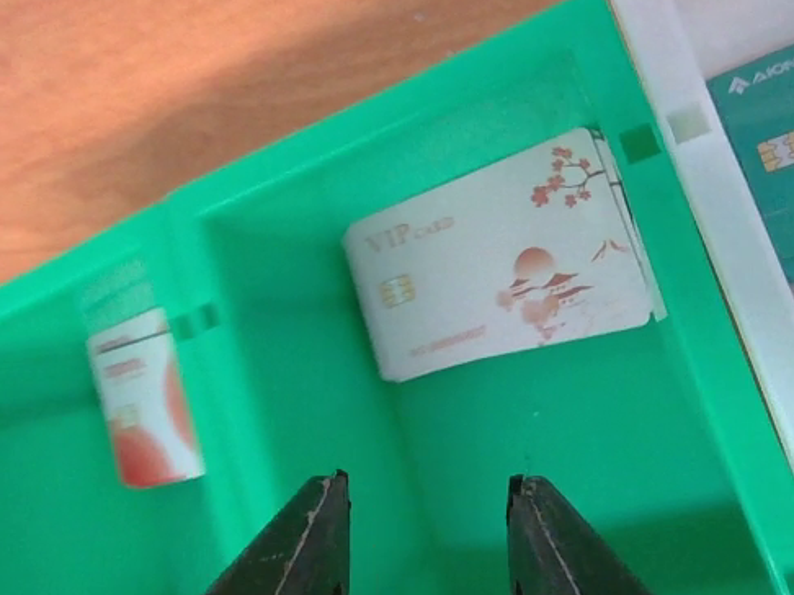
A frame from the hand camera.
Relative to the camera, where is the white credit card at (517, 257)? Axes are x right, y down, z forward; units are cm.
(2.9, -0.7, 19.9)

